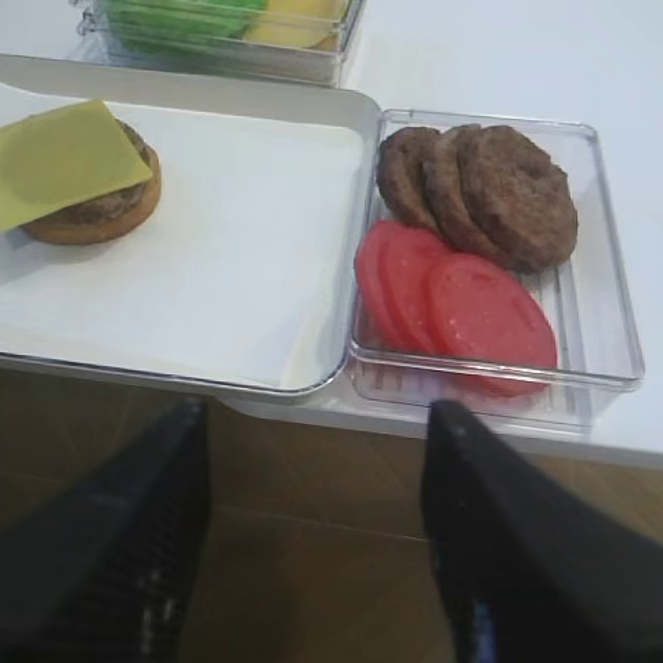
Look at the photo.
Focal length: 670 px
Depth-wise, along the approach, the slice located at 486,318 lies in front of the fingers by 21.7 centimetres.
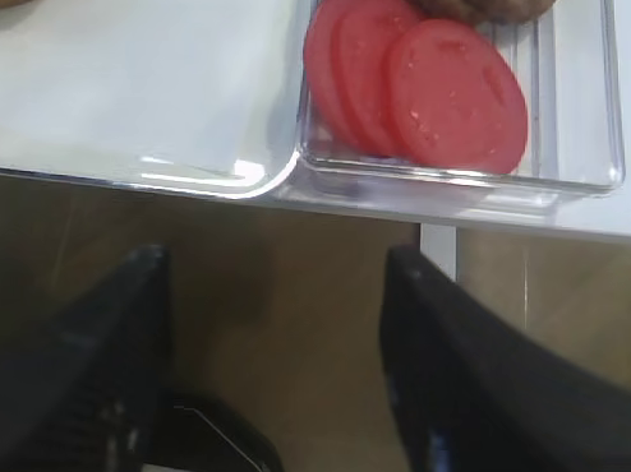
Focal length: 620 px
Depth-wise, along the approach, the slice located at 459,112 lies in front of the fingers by 17.3 centimetres.
